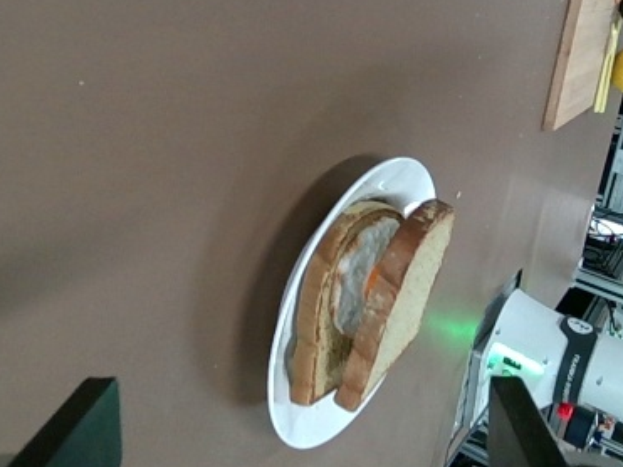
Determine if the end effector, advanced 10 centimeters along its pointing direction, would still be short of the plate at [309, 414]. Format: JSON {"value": true}
